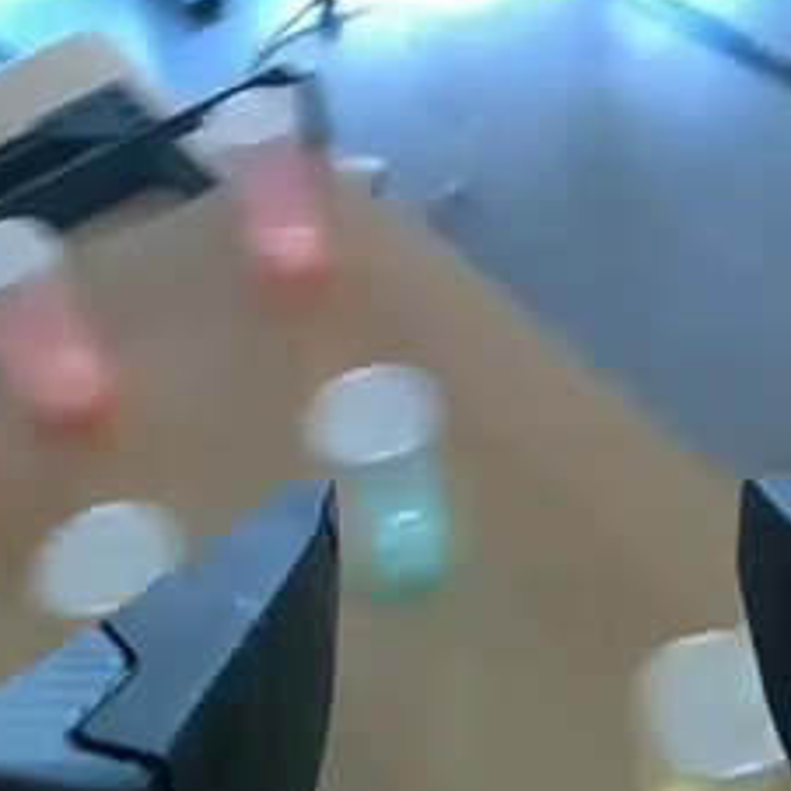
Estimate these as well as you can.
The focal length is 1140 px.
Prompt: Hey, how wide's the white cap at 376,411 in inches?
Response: 1 inch

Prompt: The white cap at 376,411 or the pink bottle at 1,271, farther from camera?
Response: the pink bottle

